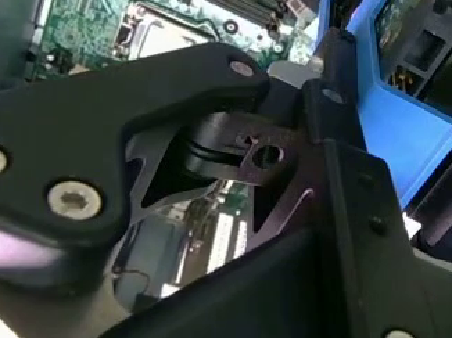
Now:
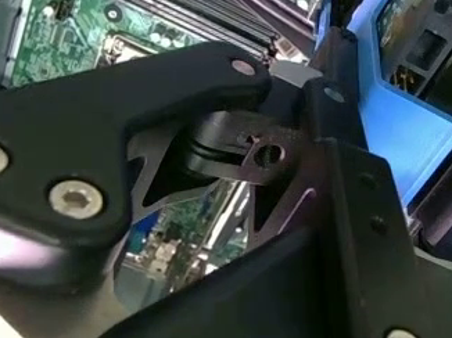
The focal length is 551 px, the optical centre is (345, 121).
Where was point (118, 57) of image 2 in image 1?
[139, 22]
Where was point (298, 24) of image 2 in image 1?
out of view
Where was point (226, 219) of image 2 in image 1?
hidden
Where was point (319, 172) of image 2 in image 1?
on the gripper
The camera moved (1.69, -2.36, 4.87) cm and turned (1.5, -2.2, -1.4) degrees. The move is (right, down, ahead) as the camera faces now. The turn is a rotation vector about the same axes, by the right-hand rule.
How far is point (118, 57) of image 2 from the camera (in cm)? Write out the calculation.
In image 1: (139, 22)
Lens distortion: small
Without the rotation = (139, 22) rotated by (-1.5, 2.2, 1.4) degrees = (166, 33)
Shift in x = 166 - 118 = 48 px
Pixels from centre = 166 - 345 = -179 px
Depth = (focal length * move right - pixels from centre * move ahead) / shift = (551 * 1.69 - (-179) * 4.87) / 48 = (931.19 - (-871.73)) / 48 = 1802.92 / 48 = 37.6 cm
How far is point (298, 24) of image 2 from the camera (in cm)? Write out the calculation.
In image 1: out of view, so can't triangulate
Depth by eye: about 28.6 cm
